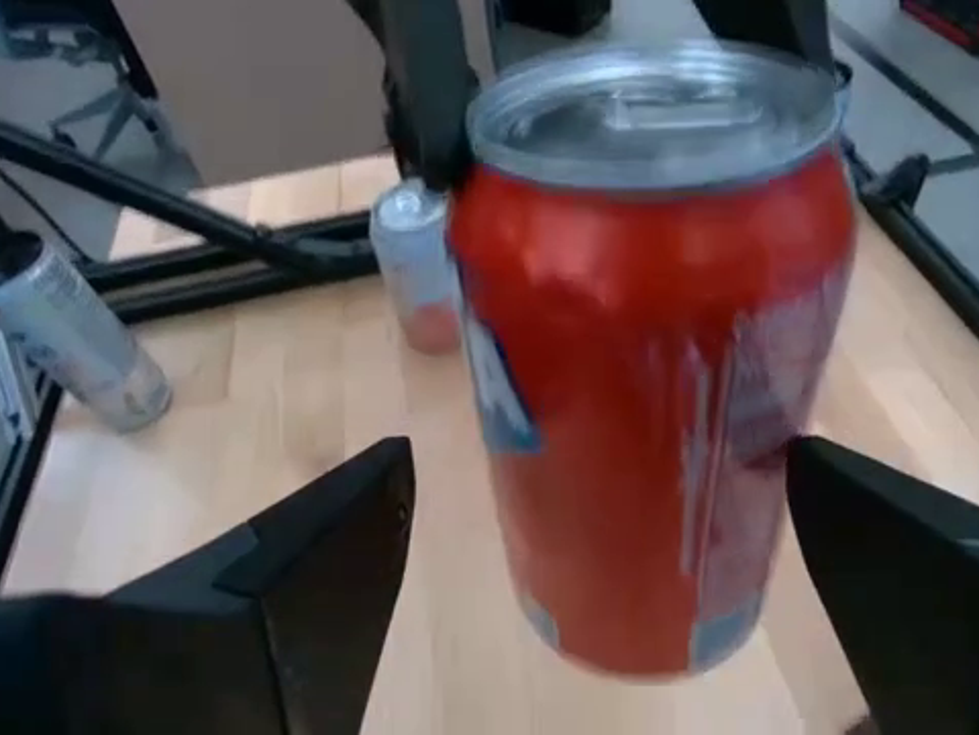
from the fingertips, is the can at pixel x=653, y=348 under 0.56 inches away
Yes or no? No
